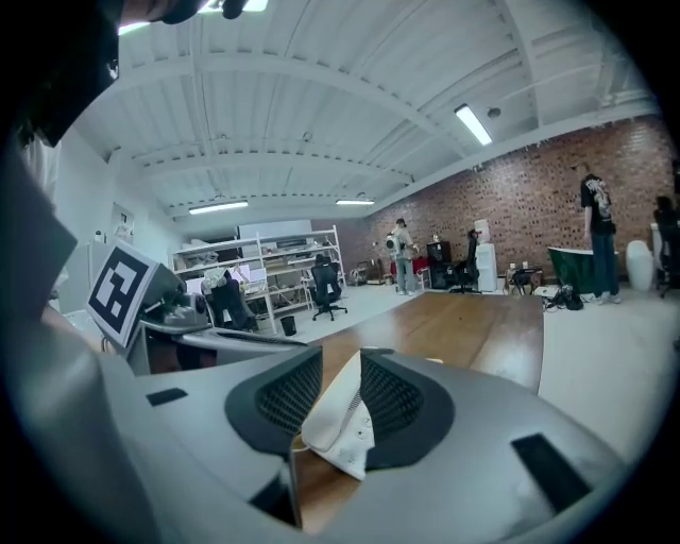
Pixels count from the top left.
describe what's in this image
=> A fisheye view from a gripper with black ridged fingers around a white item over a wooden table, in a large workshop with a brick wall, shelves, office chairs and a couple of people standing in the background.
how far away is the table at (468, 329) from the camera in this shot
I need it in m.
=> 0.40 m
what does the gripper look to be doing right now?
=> gripping or picking up a white item
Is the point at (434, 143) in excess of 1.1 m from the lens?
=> yep
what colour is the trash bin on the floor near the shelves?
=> black
